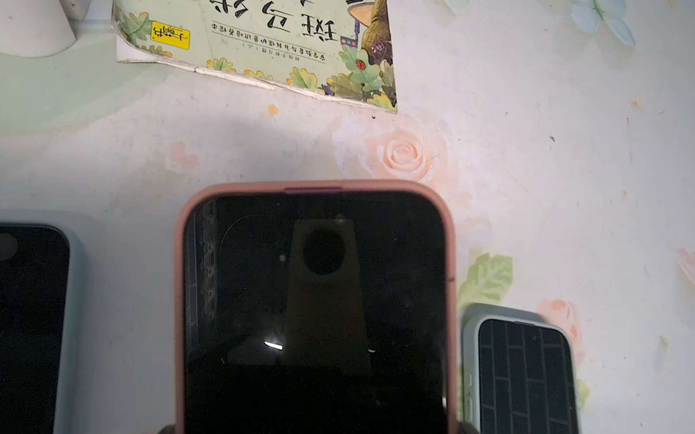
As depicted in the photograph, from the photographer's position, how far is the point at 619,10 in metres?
0.40

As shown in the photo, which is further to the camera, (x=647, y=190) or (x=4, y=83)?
(x=647, y=190)

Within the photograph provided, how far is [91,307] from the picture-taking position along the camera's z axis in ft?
0.43

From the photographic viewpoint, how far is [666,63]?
40.5 cm

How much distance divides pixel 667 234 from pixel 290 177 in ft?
1.10

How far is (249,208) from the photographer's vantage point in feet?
0.28

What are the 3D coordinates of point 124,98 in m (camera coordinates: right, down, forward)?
(-0.114, -0.056, 0.163)

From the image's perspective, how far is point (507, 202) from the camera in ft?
0.82

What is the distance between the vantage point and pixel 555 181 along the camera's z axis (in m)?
0.28

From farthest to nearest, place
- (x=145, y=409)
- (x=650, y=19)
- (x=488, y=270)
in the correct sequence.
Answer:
(x=650, y=19) → (x=488, y=270) → (x=145, y=409)

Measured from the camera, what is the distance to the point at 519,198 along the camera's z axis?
0.26 m

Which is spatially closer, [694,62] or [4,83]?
[4,83]

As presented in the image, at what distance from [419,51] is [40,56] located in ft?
0.75

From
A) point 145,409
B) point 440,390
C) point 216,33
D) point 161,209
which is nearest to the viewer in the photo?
point 440,390

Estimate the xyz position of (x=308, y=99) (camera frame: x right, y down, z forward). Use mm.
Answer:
(-25, -66, 207)

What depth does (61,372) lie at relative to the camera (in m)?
0.12

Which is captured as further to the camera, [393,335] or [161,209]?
[161,209]

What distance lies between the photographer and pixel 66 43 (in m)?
0.16

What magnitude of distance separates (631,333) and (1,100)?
0.41 m

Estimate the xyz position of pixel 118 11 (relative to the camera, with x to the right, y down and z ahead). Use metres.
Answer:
(-0.116, -0.097, 0.164)

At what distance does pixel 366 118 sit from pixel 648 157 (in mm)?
289

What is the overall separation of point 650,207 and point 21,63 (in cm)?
45.4

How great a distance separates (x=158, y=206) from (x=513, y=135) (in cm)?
25.4
